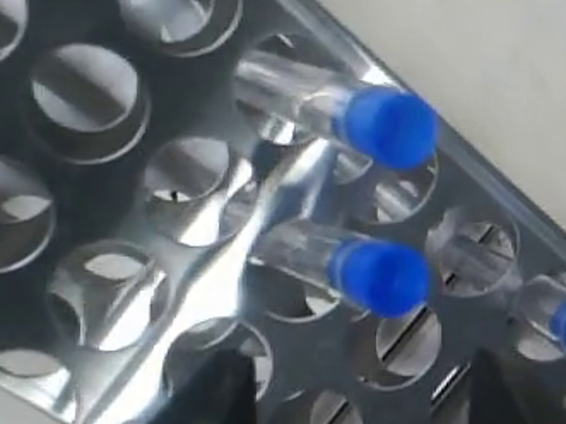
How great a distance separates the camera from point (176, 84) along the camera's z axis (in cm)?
15.7

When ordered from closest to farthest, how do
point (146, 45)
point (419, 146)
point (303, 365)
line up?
1. point (419, 146)
2. point (146, 45)
3. point (303, 365)

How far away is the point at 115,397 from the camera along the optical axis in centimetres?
16.8

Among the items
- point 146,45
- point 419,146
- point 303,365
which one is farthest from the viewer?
point 303,365

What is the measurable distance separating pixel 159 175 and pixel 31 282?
1.18 inches

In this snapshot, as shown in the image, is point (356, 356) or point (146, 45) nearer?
point (146, 45)

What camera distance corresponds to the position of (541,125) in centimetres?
26.7

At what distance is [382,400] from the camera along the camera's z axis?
0.592ft

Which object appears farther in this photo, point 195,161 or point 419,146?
point 195,161

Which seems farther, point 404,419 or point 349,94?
point 404,419

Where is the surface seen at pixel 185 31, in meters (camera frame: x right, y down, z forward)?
(-0.018, -0.033, 0.156)

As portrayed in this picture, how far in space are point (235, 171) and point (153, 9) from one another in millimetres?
34

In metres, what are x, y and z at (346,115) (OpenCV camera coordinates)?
(0.010, -0.016, 0.138)

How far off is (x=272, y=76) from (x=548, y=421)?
87mm

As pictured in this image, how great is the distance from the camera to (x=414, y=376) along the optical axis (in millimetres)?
181

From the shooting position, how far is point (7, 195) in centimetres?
16.1

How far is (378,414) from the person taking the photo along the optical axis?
0.594 feet

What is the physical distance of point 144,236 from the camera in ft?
0.539

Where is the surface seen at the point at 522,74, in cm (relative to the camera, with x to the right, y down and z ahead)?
(7.6, -4.4, 26.2)

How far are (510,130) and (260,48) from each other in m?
0.133

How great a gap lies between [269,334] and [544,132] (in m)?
0.139

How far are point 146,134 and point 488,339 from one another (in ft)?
0.277

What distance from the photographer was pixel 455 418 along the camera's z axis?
0.607ft
